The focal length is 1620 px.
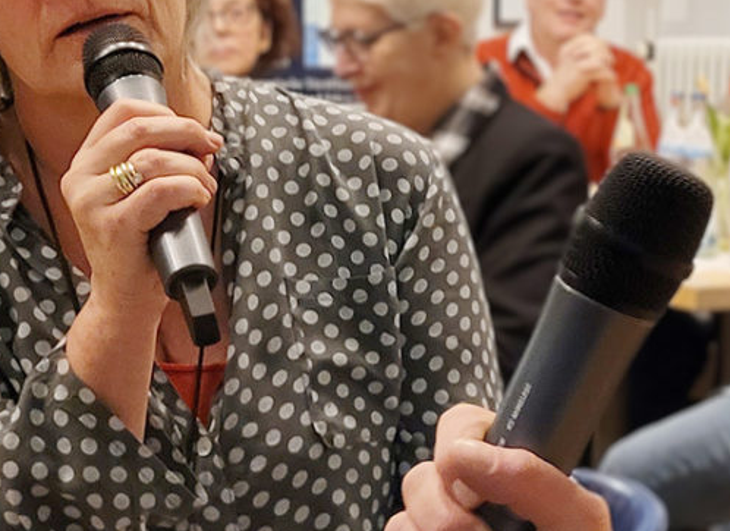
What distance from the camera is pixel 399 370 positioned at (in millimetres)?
1320

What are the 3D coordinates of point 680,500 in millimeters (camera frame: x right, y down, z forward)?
(608, 453, 3119)

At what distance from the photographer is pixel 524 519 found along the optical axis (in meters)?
0.79

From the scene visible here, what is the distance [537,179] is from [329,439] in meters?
1.34

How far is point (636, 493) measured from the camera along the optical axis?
1877mm

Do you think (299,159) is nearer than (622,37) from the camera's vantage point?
Yes

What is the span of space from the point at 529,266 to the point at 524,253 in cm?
2

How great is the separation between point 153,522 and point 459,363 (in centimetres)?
28

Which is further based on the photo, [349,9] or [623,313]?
[349,9]

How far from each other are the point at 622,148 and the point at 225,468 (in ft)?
10.00

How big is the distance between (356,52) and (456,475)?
2077mm

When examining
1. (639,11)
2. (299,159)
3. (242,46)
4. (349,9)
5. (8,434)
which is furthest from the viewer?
(639,11)

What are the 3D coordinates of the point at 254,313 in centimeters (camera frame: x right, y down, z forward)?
(-9, 4, 127)

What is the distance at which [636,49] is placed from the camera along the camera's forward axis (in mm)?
6737

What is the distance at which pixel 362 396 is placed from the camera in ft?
4.32

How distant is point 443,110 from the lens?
107 inches

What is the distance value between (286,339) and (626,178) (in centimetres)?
56

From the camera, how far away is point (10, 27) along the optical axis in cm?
125

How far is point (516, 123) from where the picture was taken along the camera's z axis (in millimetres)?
2606

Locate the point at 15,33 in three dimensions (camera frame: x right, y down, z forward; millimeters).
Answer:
(-267, -178, 1253)

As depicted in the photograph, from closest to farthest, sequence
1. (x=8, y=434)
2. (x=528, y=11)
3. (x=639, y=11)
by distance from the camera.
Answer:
(x=8, y=434)
(x=528, y=11)
(x=639, y=11)

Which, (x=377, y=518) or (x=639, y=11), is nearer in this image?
(x=377, y=518)

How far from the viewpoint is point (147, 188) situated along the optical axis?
3.26ft
